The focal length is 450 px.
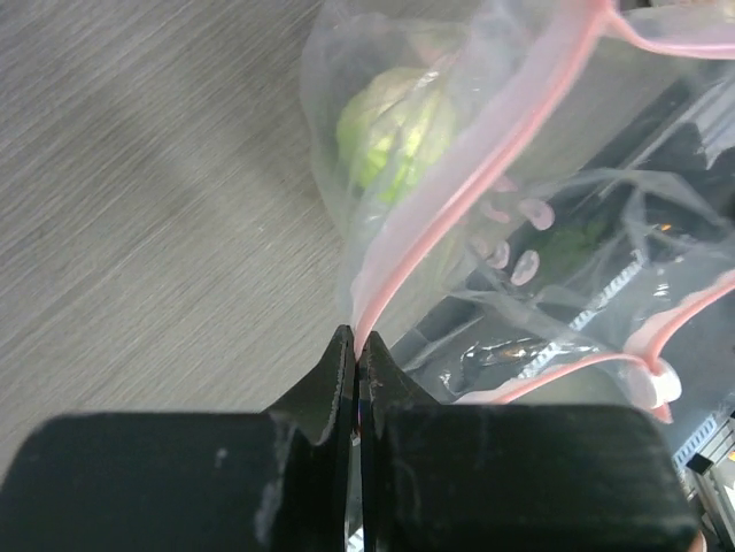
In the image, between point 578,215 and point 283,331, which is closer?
point 283,331

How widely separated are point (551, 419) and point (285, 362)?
1.298 ft

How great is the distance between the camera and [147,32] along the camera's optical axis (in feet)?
1.03

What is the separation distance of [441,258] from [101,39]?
0.32 meters

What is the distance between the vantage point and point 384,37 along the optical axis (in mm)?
367

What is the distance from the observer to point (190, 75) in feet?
1.08

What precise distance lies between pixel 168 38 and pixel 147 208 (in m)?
0.12

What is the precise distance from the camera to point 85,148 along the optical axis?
316 mm

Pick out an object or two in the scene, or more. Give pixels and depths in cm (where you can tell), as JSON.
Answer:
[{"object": "bag", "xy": [551, 265], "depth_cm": 47.8}, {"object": "zipper", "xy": [459, 207]}]

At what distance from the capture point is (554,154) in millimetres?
473

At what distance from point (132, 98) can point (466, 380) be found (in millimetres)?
401

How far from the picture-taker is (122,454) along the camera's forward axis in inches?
1.23

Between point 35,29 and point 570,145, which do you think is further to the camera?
point 570,145

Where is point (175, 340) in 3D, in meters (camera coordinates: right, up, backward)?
(-0.159, -0.051, -0.370)

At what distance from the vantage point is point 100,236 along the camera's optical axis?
332mm

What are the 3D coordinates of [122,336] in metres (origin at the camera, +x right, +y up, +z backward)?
(-0.195, -0.046, -0.354)

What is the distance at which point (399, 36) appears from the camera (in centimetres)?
37.1

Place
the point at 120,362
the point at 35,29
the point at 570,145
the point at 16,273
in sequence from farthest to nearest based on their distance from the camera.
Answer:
the point at 570,145 > the point at 120,362 > the point at 16,273 > the point at 35,29
